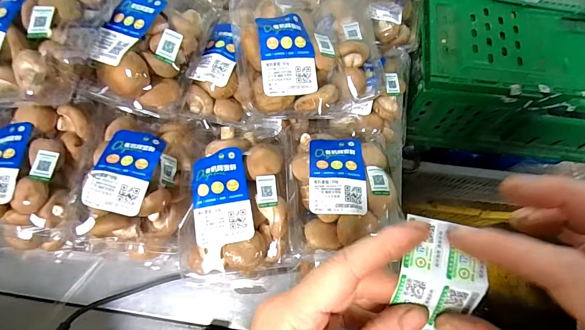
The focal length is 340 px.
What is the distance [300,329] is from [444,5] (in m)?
0.644

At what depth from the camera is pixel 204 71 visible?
41.4 centimetres

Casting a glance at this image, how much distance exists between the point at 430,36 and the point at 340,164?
37.1 cm

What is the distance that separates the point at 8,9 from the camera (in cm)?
33.0

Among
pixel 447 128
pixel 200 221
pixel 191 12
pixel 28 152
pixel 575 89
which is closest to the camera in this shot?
pixel 200 221

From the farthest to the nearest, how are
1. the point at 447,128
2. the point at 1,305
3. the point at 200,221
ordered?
the point at 447,128 > the point at 1,305 > the point at 200,221

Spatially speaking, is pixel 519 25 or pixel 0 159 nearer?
pixel 0 159

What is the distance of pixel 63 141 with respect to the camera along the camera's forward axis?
1.308ft

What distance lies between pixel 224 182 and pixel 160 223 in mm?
103

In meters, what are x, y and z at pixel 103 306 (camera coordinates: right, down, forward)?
(-0.240, 0.179, 0.430)

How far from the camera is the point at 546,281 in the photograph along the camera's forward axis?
0.429ft

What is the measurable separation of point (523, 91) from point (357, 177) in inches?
15.31

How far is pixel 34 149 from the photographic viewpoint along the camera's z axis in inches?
15.25

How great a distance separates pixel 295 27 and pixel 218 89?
121 millimetres

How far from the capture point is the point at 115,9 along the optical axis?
386mm

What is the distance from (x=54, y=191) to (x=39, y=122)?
89 millimetres

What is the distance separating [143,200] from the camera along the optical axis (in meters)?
0.354

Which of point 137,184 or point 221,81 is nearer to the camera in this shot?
point 137,184

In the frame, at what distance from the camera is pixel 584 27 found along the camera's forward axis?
0.645m

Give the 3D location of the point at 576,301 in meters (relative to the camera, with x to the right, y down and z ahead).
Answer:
(0.107, 0.051, 0.127)

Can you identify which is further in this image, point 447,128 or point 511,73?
point 447,128

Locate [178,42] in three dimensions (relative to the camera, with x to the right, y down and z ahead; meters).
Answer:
(-0.126, -0.136, 0.377)

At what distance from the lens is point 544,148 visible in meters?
0.732
